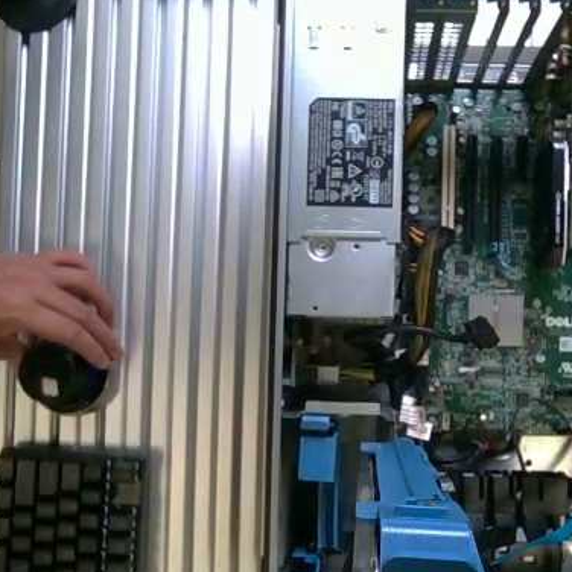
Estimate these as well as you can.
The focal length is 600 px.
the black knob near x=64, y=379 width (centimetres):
6.6
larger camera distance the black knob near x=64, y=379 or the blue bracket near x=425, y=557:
black knob
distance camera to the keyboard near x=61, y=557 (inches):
19.2
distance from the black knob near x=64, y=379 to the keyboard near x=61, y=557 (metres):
0.147
